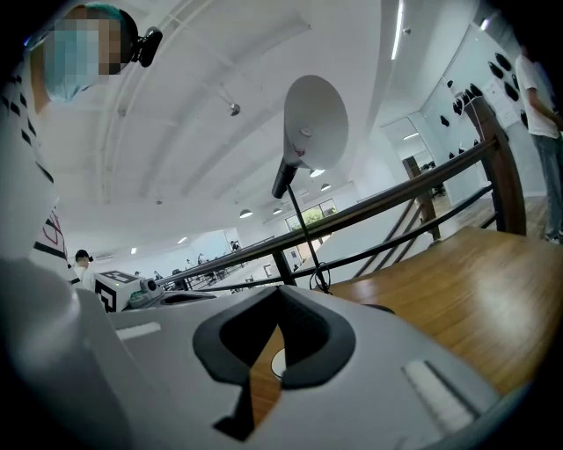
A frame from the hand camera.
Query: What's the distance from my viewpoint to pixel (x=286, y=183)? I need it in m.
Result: 0.36 m
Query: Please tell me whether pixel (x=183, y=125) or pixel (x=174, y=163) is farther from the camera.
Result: pixel (x=174, y=163)
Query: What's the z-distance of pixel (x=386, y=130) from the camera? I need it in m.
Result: 2.27 m
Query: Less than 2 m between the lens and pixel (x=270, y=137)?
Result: no
